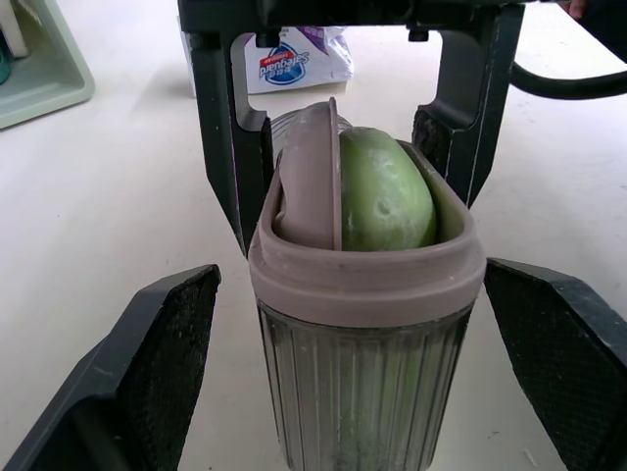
When the spot at <123, 315> and the spot at <205, 293> are compared by camera distance, the farther is the spot at <205, 293>.
Comparing the taupe lid near <311, 189> with the spot at <529, 193>, the object at greater depth is the spot at <529, 193>.
The estimated distance from the spot at <168, 284> to the taupe lid near <311, 189> is 4 cm.
The spot at <175, 306> and the spot at <407, 217> sit about 5 cm from each other.
The estimated distance from the spot at <205, 293> to the spot at <529, 193> is 17 cm.
